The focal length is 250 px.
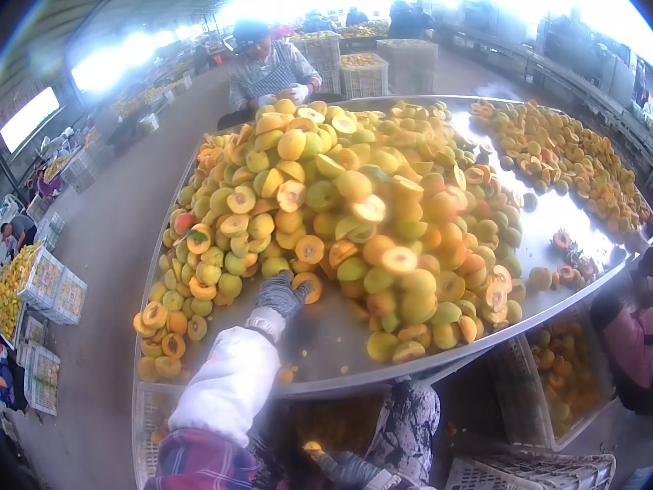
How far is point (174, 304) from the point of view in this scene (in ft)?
1.71

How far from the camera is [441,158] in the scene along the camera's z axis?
0.60m

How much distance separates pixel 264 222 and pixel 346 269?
19.3 cm

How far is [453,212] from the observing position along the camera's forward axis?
0.48 m

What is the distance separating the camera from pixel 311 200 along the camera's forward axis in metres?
0.47

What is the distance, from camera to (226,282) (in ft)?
1.80

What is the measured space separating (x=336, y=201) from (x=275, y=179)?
127mm

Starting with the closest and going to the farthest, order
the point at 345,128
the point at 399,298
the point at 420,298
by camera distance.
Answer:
1. the point at 420,298
2. the point at 399,298
3. the point at 345,128

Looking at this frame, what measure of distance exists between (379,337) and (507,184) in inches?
28.22

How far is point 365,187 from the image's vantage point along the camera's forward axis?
0.43 metres

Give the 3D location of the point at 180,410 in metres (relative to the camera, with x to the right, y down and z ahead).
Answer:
(-0.166, 0.182, 0.200)

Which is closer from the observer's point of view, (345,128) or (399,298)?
(399,298)

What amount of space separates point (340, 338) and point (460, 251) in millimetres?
292

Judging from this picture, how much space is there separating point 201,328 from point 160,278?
208 millimetres

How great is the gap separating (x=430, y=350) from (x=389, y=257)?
190 mm

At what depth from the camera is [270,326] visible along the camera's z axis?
0.36m

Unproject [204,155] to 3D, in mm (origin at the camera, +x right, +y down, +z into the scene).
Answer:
(-470, -347, 842)

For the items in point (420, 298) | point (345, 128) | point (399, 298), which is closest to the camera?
point (420, 298)

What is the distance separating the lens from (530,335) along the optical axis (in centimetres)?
55.1

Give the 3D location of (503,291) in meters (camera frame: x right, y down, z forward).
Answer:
(0.361, 0.092, 0.415)

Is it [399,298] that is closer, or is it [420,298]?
[420,298]

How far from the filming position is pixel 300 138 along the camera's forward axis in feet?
1.48
